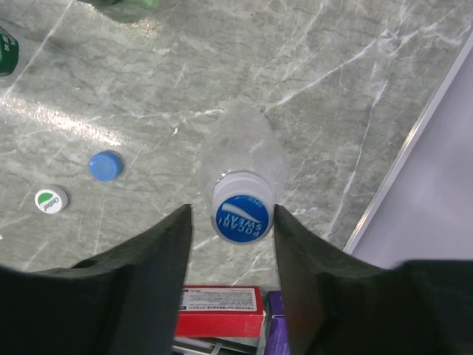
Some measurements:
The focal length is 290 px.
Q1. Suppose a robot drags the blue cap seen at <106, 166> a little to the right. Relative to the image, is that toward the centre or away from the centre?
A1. toward the centre

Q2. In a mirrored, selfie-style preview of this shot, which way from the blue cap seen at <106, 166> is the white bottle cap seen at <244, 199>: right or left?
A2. left

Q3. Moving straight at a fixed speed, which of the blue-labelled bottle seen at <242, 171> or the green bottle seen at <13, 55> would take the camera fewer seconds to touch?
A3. the blue-labelled bottle

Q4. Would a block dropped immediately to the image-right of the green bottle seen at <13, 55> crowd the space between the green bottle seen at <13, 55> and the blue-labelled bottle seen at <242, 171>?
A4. yes

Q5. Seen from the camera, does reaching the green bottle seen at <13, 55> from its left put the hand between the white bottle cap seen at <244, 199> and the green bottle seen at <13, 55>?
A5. no

